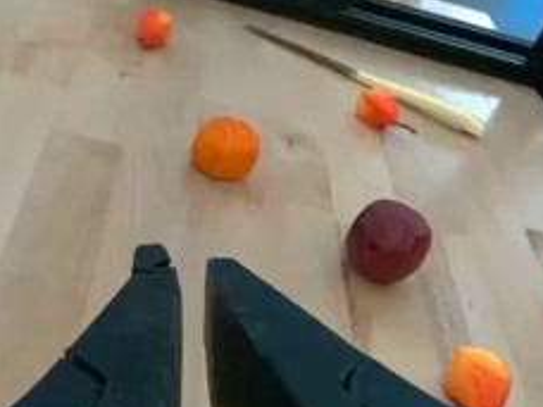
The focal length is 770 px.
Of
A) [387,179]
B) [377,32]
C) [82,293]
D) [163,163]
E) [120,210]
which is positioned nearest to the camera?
[82,293]

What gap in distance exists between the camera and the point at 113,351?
75mm

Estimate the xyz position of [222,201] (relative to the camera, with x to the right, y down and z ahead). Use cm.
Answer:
(-3.1, -0.2, 47.8)

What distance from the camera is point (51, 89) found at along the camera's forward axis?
0.51 metres

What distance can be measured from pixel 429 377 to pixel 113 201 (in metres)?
0.19

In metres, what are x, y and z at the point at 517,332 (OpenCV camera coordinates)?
(0.136, 0.072, 0.482)

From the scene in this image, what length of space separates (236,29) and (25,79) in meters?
0.23

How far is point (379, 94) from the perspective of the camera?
0.63m

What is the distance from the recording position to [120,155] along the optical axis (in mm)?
478

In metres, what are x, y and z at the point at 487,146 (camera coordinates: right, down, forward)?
(0.168, -0.047, 0.662)

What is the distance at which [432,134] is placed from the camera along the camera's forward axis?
645 mm

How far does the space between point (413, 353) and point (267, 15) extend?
0.40m

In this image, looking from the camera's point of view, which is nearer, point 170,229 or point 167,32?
point 170,229

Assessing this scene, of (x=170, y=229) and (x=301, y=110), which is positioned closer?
(x=170, y=229)

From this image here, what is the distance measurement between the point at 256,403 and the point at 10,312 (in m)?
0.29

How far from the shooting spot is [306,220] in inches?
19.39

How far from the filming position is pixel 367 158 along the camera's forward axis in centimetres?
58.2

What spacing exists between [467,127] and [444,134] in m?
0.03

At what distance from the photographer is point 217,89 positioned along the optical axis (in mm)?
588

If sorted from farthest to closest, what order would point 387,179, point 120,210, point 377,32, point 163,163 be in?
1. point 377,32
2. point 387,179
3. point 163,163
4. point 120,210

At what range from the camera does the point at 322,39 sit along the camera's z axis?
28.68 inches

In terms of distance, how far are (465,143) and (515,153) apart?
0.04 meters

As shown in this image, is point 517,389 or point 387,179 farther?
point 387,179
